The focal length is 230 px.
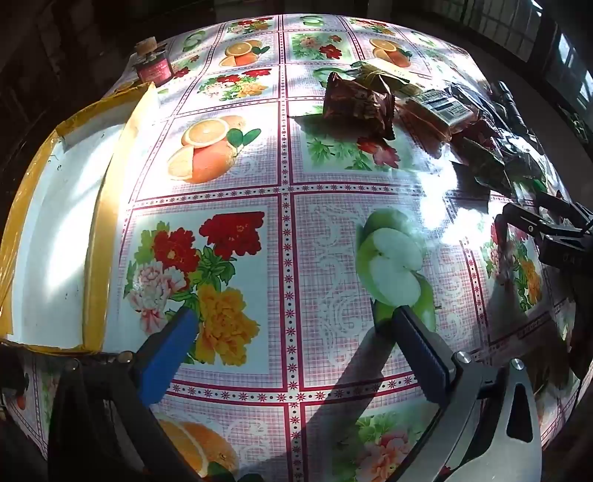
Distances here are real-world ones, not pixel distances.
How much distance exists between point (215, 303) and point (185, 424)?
0.073 meters

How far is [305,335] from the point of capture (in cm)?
10.7

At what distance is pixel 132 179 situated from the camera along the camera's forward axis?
157mm

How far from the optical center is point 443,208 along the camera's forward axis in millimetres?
142

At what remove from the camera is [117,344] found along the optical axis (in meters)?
0.100

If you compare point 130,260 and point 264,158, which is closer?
point 130,260

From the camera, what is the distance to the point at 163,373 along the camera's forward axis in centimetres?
6.7

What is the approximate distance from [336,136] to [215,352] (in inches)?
6.90

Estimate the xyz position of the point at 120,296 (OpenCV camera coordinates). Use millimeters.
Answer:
(-113, 33, 114)

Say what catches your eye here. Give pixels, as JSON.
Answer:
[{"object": "white box", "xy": [56, 230]}]

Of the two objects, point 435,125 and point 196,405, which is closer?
point 196,405

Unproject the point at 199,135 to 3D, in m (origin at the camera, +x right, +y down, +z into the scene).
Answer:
(-0.086, -0.100, 0.178)

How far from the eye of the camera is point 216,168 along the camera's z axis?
0.512 feet

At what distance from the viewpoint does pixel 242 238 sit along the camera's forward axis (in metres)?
0.131

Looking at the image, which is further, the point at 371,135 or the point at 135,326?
the point at 371,135

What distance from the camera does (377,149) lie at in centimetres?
16.5

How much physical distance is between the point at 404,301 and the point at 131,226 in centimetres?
18.9

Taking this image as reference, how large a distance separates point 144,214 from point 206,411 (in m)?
0.137
